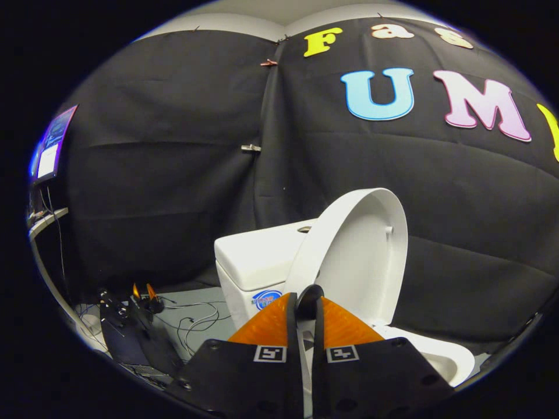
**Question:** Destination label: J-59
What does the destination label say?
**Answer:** The destination label says J-59.

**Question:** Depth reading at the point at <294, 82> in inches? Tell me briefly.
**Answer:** 35.8 inches from the camera.

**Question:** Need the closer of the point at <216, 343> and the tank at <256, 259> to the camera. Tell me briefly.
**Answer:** the point at <216, 343>

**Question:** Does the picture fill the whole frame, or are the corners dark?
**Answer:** The corners are dark, because the wide-angle view is rounded at the edges.

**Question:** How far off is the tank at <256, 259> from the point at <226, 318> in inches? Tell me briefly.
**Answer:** Straight line: 34.1 inches.

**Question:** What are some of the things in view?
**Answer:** There is a white toilet, a black curtain, colourful letters, clips, cables on the floor, a screen at the left edge and a gripper with orange parts.

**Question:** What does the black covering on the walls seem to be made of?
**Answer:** It seems to be made of fabric, hung like a curtain.

